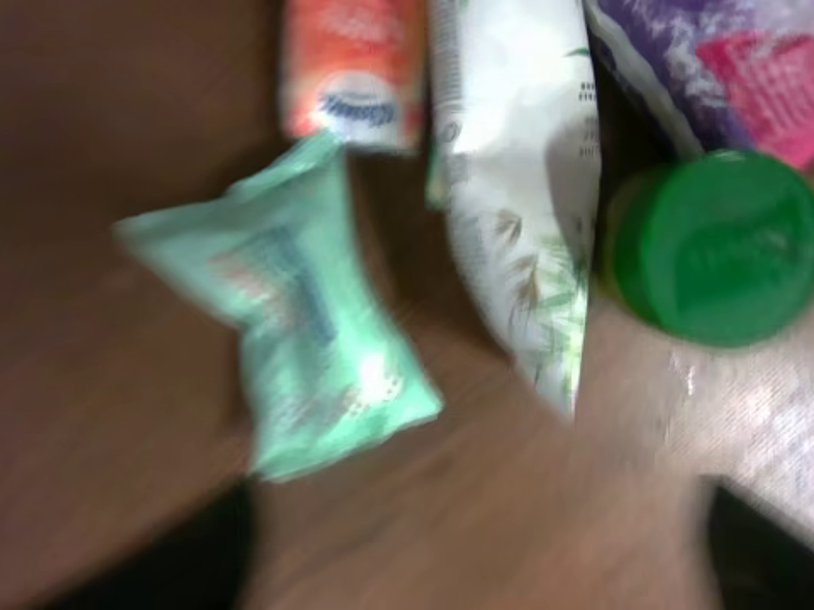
Break down the path from the hand to the green packet at pixel (253, 251) into its three gripper-frame parts. Answer in a sentence.
85 mm left, 2 mm up and 126 mm forward to get there.
Move the end effector until it points at the orange packet at pixel (355, 39) — how far in each direction, sideways and vertical? Tell me briefly.
47 mm left and 76 mm up in the gripper frame.
Is the orange packet at pixel (355, 39) beyond where the jaws end up after a 300 mm advance along their pointing direction?
no
